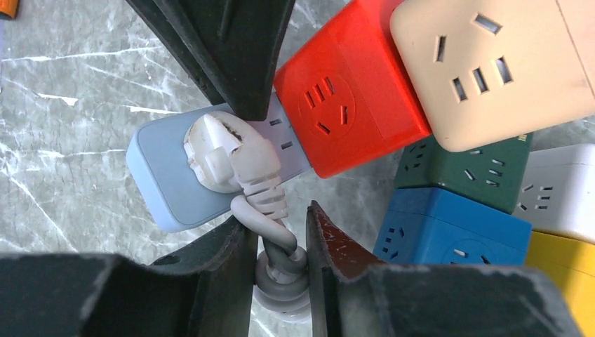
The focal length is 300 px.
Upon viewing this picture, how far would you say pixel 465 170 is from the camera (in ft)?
0.550

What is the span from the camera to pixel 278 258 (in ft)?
0.383

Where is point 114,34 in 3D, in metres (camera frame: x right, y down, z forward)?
(-0.182, -0.135, 0.298)

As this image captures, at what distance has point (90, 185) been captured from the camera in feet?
1.009

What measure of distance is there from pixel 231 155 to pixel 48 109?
31.9 cm

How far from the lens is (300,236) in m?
0.271

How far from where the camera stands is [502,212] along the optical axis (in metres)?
0.165

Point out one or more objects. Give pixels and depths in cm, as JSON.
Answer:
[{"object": "light-blue socket", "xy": [165, 189], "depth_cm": 11.1}, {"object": "white plug", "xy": [224, 151], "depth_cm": 11.1}]

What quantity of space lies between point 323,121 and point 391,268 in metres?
0.110

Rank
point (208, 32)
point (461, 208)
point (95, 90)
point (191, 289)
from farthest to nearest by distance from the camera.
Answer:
point (95, 90)
point (461, 208)
point (208, 32)
point (191, 289)

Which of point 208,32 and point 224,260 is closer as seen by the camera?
point 224,260

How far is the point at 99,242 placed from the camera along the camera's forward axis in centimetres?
30.8

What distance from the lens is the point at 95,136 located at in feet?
1.001

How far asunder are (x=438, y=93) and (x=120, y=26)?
12.47 inches

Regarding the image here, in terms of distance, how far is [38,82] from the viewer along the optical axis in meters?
0.315

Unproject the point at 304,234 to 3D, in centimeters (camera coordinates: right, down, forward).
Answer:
(0.7, 5.7, 27.0)

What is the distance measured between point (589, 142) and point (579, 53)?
0.210m
